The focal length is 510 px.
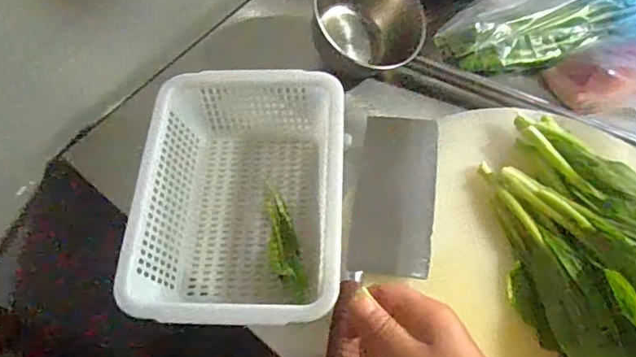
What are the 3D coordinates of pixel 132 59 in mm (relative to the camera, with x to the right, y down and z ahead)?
(-292, -187, 796)

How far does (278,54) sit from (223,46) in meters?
0.09

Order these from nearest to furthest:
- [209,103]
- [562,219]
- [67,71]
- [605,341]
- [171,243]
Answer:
[605,341] → [562,219] → [171,243] → [209,103] → [67,71]

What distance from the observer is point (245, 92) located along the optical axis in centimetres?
64.8

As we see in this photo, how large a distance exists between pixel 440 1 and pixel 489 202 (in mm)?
330

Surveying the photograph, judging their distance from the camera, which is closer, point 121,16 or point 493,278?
point 493,278

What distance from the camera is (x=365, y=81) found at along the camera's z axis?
74.1 cm

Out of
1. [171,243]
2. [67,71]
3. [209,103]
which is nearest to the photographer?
[171,243]

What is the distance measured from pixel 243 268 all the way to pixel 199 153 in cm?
17.2

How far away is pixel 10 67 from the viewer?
2.246 ft

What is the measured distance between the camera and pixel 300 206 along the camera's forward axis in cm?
64.7

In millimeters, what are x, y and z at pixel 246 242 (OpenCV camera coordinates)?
(-88, 79, 620)

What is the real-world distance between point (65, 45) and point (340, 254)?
1.703 ft

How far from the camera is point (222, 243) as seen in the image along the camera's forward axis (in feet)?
2.03

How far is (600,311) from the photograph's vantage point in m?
0.47

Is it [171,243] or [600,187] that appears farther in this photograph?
[171,243]

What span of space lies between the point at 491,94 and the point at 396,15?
17.7 cm

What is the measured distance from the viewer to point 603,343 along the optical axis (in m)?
0.47

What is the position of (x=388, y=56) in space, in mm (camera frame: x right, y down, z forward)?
(102, -179, 745)

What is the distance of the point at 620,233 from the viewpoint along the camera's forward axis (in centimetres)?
48.1

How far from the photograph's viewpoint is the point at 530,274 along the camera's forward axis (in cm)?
50.9

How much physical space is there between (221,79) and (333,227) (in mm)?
249
